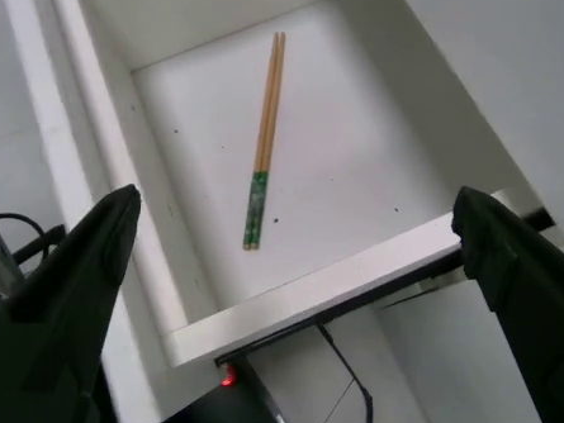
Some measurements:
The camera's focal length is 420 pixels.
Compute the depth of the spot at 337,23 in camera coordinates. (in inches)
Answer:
16.3
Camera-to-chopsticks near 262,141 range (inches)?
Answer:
15.5
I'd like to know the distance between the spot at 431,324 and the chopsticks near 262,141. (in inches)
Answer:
9.5
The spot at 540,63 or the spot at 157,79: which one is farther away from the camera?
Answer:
spot at 157,79
